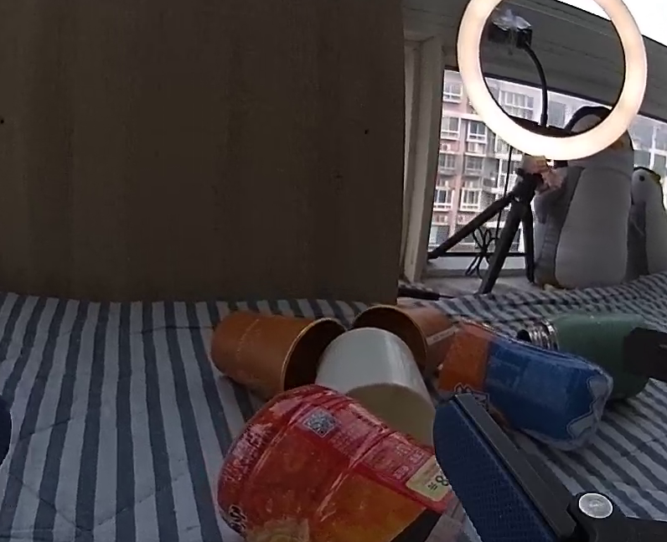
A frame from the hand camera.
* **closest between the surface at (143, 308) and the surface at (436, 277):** the surface at (143, 308)
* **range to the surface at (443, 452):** 11.0 cm
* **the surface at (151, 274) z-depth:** 54.2 cm
